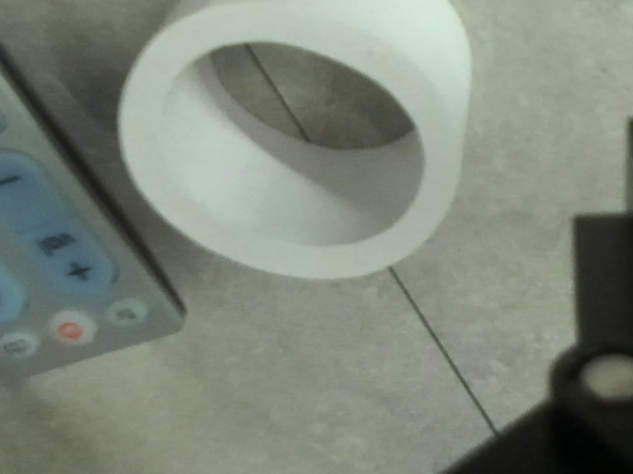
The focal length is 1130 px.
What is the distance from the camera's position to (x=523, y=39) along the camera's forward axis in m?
0.252

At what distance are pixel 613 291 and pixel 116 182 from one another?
0.184 m

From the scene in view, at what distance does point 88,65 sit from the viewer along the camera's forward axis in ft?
0.901

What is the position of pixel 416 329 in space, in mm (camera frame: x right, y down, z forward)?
(26, 24, 303)

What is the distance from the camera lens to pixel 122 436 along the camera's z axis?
339 mm

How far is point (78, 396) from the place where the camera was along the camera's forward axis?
0.333 metres

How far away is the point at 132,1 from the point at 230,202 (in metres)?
0.052

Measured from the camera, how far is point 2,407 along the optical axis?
1.111ft

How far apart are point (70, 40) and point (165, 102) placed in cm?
5.0

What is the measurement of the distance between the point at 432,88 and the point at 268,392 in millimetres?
128

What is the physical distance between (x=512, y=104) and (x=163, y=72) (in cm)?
8.1

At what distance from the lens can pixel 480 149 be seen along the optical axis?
0.270m

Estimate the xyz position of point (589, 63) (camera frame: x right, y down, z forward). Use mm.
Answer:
(60, -39, 252)

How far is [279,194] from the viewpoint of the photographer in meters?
0.256

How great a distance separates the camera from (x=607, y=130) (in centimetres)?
26.1

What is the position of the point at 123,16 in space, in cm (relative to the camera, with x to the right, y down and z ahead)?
(-4.1, -4.9, 26.6)

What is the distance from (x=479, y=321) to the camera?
0.299 m
